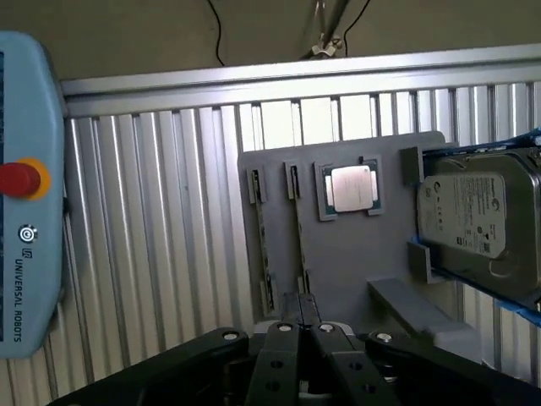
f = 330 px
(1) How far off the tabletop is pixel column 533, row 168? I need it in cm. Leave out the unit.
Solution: 14.4
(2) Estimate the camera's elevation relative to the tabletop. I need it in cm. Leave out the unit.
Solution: 33.5
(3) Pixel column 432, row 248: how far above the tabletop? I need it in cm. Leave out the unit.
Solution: 2.9
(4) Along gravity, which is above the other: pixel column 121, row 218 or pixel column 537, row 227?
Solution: pixel column 537, row 227
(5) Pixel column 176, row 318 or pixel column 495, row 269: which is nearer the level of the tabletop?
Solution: pixel column 176, row 318
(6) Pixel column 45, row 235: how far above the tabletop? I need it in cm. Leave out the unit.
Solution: 4.2
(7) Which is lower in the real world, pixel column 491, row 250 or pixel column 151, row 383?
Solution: pixel column 491, row 250
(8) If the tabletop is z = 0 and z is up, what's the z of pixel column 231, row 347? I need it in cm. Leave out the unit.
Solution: 23.9
